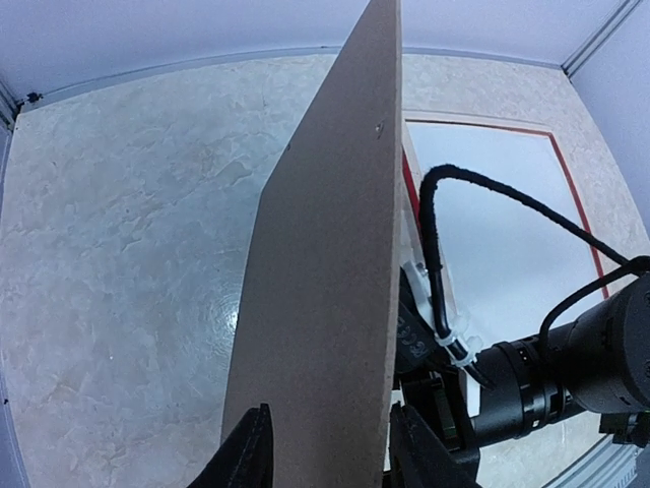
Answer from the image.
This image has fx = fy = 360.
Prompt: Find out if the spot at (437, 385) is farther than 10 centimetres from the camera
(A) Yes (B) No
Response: (A) Yes

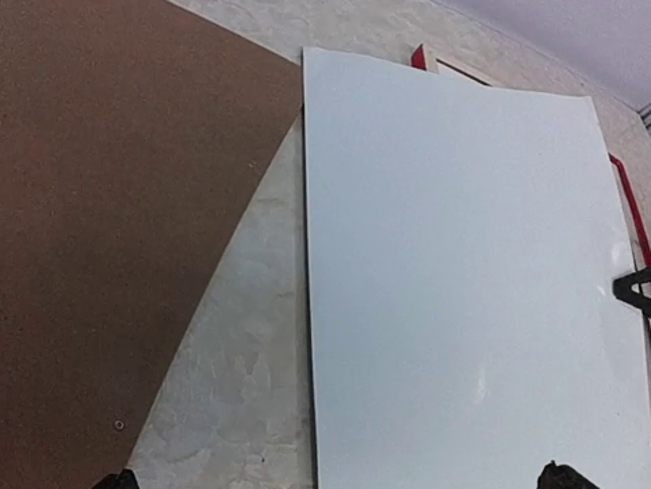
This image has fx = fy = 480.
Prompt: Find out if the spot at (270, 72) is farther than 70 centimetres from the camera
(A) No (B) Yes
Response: (A) No

